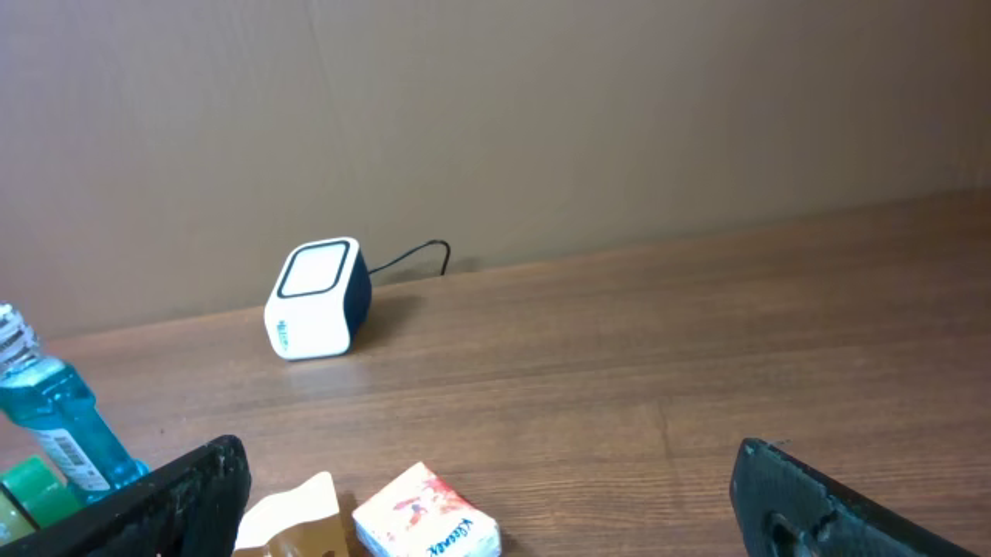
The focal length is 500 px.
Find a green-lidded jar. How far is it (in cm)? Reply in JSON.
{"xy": [39, 502], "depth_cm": 32.6}
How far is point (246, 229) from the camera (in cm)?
64.9
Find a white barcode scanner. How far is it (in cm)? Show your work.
Position in the image: (318, 304)
Opposite edges: (267, 304), (370, 292)
Size in the image = √((370 - 267)² + (304 - 292)²) = 104 px
Physical size ≈ 10.7 cm
Distance = focal length × physical size / size in the image = 500 × 10.7 / 104 = 51.4 cm
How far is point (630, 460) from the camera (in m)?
0.323
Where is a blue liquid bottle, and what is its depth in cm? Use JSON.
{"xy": [47, 395], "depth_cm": 30.6}
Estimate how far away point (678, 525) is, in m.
0.276
